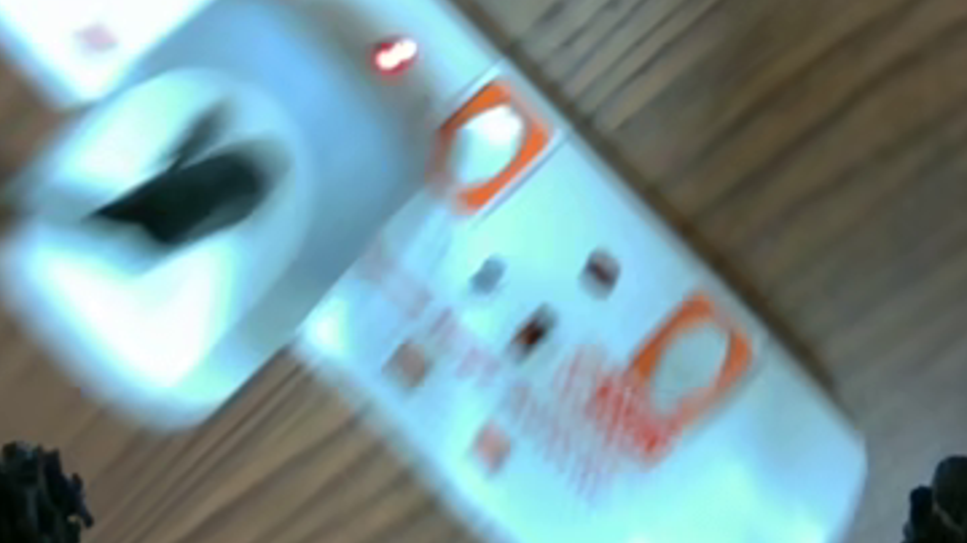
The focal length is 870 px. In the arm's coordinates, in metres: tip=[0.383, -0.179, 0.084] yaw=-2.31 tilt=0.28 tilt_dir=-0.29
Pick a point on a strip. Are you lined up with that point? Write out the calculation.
Strip: pixel (576, 345)
Spot straight below the gripper: (548, 307)
Offset right in the picture ≈ 0.005 m
Offset up in the picture ≈ -0.007 m
Picture right, in the arm's axes = (cos(yaw), sin(yaw)) = (cos(-2.31), sin(-2.31)) = (-0.674, -0.739)
Picture up, in the arm's axes = (-sin(yaw), cos(yaw)) = (0.739, -0.674)
Move = offset right × picture right + offset up × picture up = 0.005 × (-0.674, -0.739) + (-0.007) × (0.739, -0.674) = (-0.009, 0.001) m
New position = tip + move = (0.383, -0.179) + (-0.009, 0.001) = (0.374, -0.178) m
Distance to move = √((-0.009)² + 0.001²) = 0.009 m
Lined up (within 0.02 m)? 0.009 < 0.02, so yes
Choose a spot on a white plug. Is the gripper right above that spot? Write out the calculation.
White plug: pixel (175, 248)
Spot straight below the gripper: (548, 307)
Offset right in the picture ≈ -0.049 m
Offset up in the picture ≈ 0.020 m
Picture right, in the arm's axes = (cos(yaw), sin(yaw)) = (cos(-2.31), sin(-2.31)) = (-0.674, -0.739)
Picture up, in the arm's axes = (-sin(yaw), cos(yaw)) = (0.739, -0.674)
Move = offset right × picture right + offset up × picture up = -0.049 × (-0.674, -0.739) + 0.020 × (0.739, -0.674) = (0.048, 0.023) m
New position = tip + move = (0.383, -0.179) + (0.048, 0.023) = (0.431, -0.156) m
Distance to move = √(0.048² + 0.023²) = 0.053 m
Lined up (within 0.02 m)? 0.053 ≥ 0.02, so no
